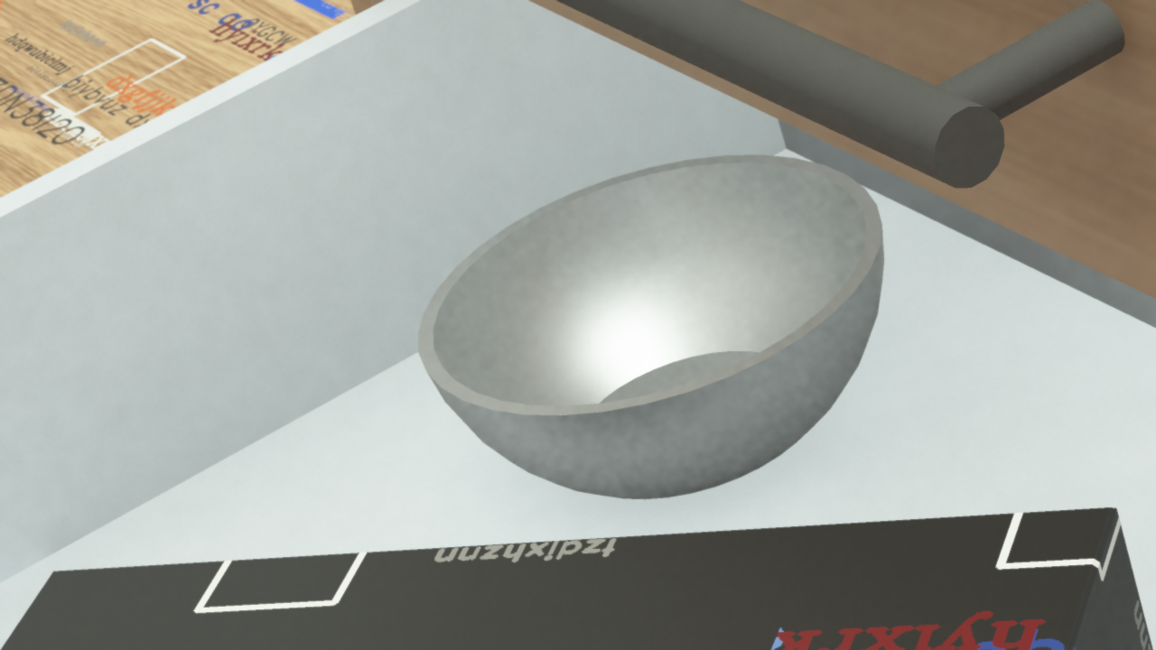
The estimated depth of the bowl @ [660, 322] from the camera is 751 mm.
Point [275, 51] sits 1505 mm from the camera.
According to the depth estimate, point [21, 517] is 754 mm from the camera.
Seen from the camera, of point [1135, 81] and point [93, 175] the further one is point [93, 175].
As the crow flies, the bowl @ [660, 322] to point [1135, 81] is 259 mm.
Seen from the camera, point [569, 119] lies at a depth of 790 mm.
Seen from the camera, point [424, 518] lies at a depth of 731 mm.
